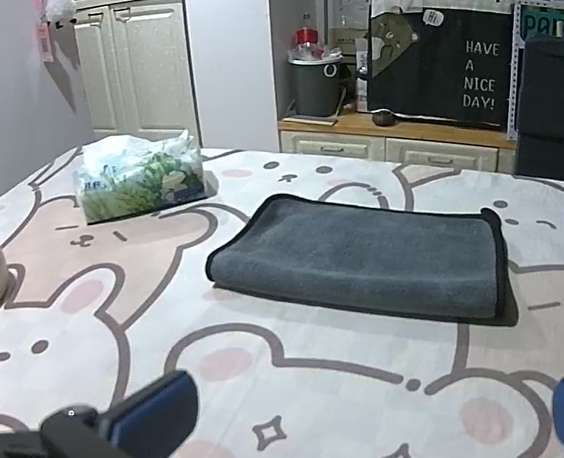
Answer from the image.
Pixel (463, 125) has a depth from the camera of 224.7 centimeters.
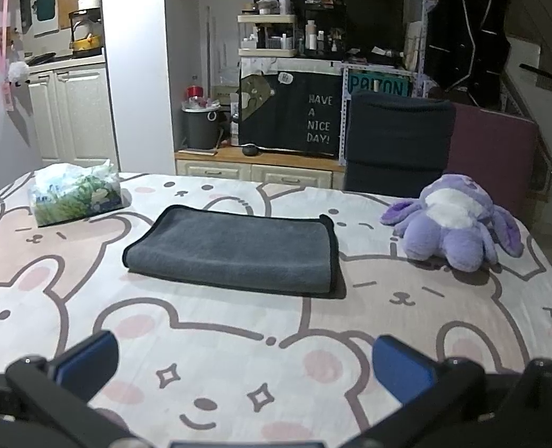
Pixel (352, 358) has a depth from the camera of 42.1 centimeters.
